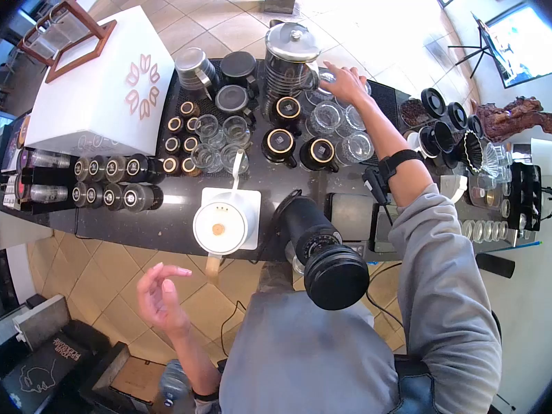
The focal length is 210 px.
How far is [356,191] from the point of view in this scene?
1.924 ft

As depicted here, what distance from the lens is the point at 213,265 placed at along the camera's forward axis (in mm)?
377

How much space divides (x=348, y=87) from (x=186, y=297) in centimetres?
158.4

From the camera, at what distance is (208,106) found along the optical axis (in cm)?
53.1

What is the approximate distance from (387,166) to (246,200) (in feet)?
1.058

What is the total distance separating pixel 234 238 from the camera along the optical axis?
37.2 centimetres

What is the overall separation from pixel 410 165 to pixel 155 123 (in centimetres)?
59.2

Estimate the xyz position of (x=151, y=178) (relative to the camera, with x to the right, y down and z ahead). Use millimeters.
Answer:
(-340, -80, 510)

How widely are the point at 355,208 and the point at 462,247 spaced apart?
40.4 centimetres

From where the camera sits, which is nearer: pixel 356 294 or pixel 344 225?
pixel 356 294

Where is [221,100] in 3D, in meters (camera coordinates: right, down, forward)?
(-0.129, -0.250, 0.445)

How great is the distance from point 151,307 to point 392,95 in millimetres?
861

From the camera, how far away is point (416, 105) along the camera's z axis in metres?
0.569

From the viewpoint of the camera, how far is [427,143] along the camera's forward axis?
52.5 cm

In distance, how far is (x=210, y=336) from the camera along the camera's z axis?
1476 mm

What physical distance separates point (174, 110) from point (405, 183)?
604 millimetres

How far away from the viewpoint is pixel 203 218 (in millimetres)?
361

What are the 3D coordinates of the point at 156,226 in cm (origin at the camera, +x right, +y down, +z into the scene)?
(-34.1, 5.4, 53.8)

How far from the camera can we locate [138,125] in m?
0.392

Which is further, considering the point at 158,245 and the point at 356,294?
the point at 158,245
